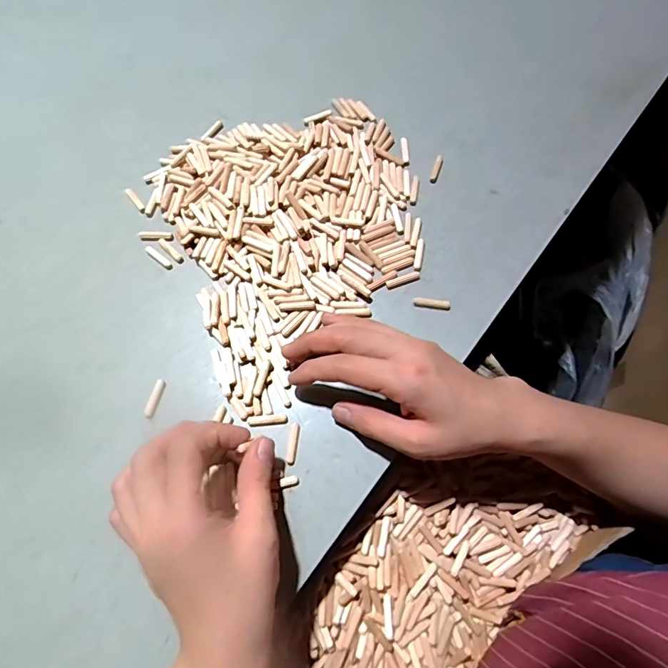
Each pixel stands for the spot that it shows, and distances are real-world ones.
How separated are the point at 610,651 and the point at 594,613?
0.021 m

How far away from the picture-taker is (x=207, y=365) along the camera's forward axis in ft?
1.150

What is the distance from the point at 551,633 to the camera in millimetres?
262

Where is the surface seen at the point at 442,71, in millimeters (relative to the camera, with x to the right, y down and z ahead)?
(113, -274, 455)

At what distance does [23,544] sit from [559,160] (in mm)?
546

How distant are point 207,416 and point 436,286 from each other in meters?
0.215

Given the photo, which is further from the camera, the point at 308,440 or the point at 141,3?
the point at 141,3

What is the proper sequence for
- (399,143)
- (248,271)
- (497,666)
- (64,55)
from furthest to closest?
(64,55)
(399,143)
(248,271)
(497,666)

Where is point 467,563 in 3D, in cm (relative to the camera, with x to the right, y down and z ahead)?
(10.7, 18.4, 35.3)

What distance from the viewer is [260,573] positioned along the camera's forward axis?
0.251 meters

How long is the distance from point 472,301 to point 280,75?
33.8 cm

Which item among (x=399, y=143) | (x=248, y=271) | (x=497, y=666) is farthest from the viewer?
(x=399, y=143)

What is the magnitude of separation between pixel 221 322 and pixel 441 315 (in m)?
0.181

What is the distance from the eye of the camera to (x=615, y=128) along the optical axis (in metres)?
0.442

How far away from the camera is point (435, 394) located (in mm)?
277

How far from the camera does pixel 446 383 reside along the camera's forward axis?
285 millimetres

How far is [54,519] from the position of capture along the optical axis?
0.316m

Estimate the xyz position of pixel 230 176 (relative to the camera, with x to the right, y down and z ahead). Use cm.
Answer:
(-9.6, -14.6, 40.6)

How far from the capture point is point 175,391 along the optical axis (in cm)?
34.7

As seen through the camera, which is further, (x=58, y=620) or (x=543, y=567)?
(x=543, y=567)

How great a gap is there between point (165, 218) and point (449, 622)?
41.4 cm

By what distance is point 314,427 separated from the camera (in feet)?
1.090
